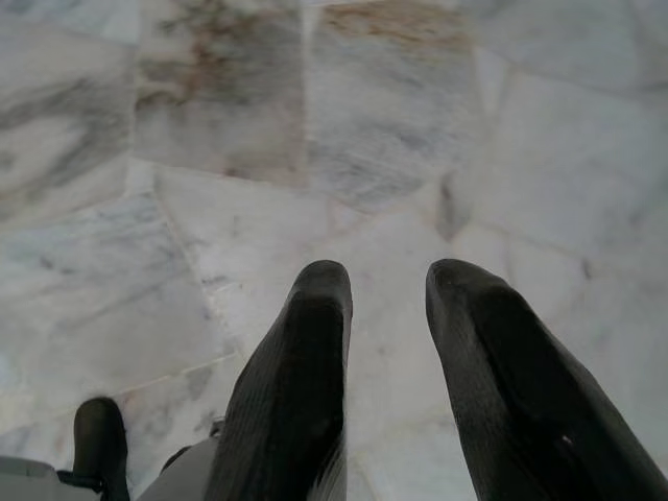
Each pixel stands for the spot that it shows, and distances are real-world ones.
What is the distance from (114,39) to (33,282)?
507 mm

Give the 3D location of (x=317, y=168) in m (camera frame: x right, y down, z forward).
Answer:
(-0.030, -0.144, 0.752)

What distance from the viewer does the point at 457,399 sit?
0.081m

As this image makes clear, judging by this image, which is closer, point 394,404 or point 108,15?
point 394,404

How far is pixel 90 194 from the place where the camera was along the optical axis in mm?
750

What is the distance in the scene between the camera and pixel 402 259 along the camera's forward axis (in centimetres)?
71.2

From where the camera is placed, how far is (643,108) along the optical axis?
0.834 metres

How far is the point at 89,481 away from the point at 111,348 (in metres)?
0.202

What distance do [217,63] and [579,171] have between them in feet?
2.422

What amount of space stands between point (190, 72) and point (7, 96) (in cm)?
36.7

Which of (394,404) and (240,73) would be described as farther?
(240,73)

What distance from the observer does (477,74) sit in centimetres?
82.9

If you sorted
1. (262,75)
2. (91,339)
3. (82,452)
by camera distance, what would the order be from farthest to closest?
1. (262,75)
2. (91,339)
3. (82,452)

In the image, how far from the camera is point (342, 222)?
0.727 m

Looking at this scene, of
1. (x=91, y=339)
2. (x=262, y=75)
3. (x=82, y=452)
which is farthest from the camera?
(x=262, y=75)

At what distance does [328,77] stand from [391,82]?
123mm

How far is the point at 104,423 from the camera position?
2.068 feet

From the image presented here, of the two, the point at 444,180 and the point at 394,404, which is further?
the point at 444,180

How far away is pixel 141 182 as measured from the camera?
0.752 meters

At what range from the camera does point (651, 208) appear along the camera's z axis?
815 mm

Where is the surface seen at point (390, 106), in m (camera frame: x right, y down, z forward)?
(0.106, -0.268, 0.792)

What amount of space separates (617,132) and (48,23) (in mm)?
1180

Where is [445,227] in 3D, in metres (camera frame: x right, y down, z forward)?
(0.191, -0.039, 0.731)
